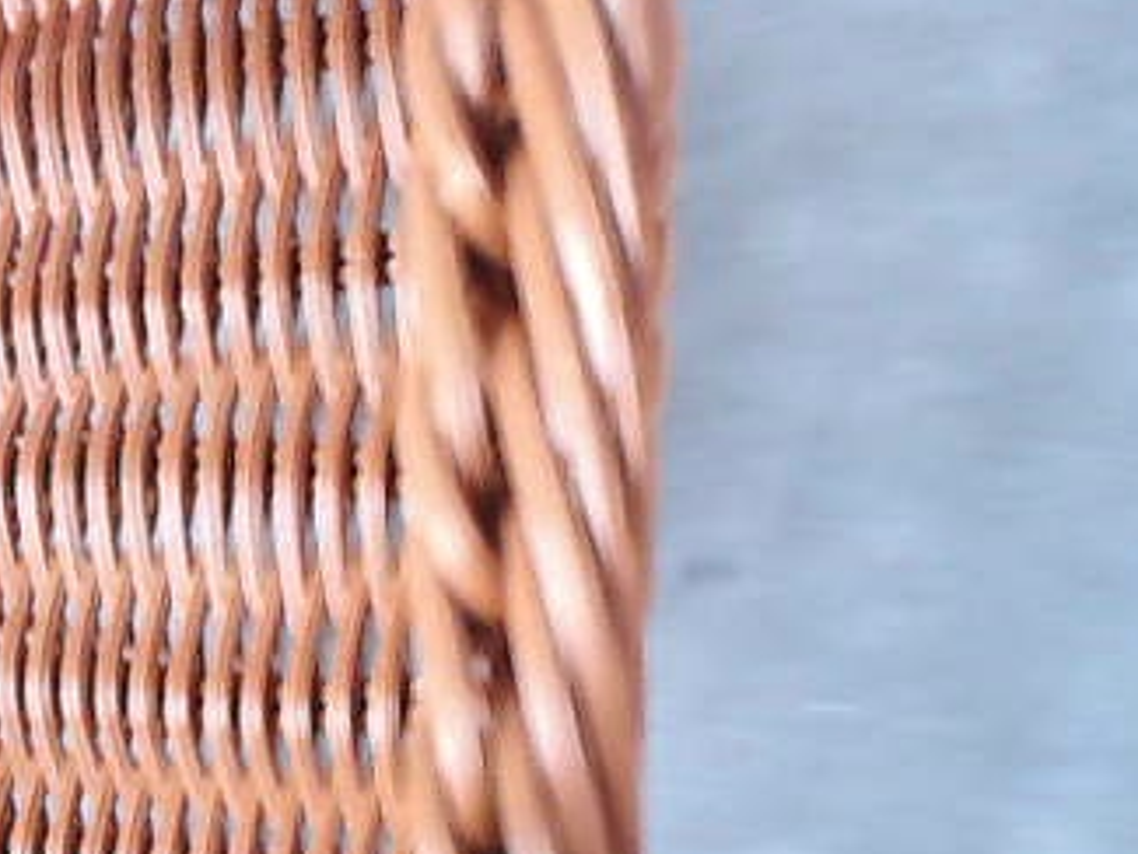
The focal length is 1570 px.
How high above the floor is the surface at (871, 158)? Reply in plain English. Measured up from the floor, the surface at (871, 158) is at 0 cm.
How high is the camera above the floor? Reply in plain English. The camera is 25 cm above the floor.
